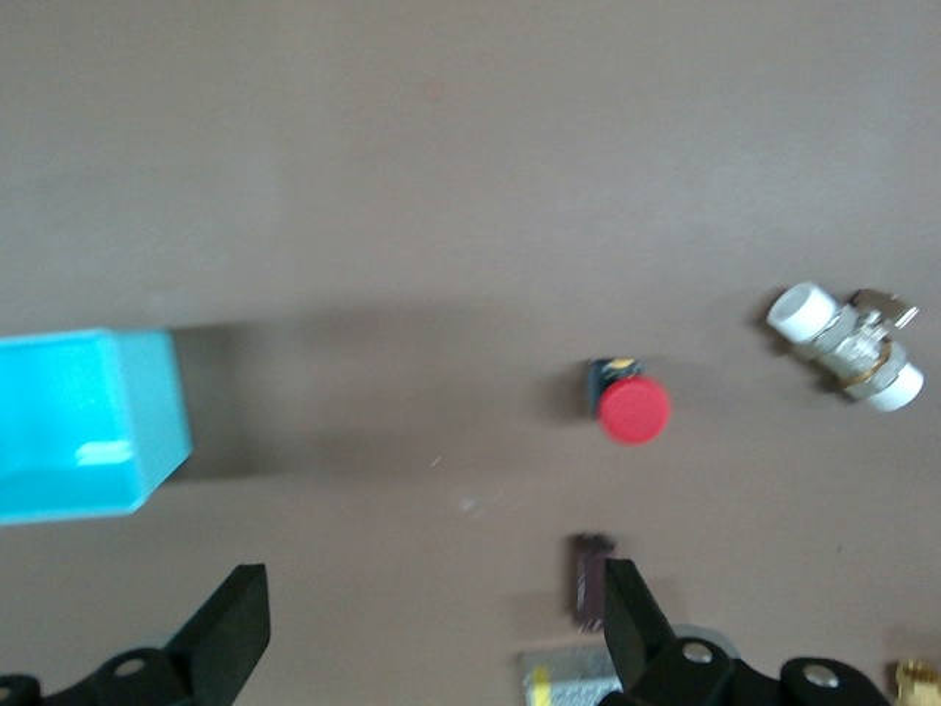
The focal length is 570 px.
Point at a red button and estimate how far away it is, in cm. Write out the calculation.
Position in the image: (635, 403)
Opposite edges: (599, 409), (669, 409)
Apparent span = 669 - 599 = 70 px
Real span: about 4.0 cm
Distance = focal length * real span / apparent span = 570 * 4.0 / 70 = 32.6 cm
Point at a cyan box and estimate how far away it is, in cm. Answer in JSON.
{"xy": [93, 411], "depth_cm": 40.8}
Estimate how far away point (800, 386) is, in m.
0.396
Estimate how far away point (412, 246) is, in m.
0.385
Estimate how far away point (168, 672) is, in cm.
10.1
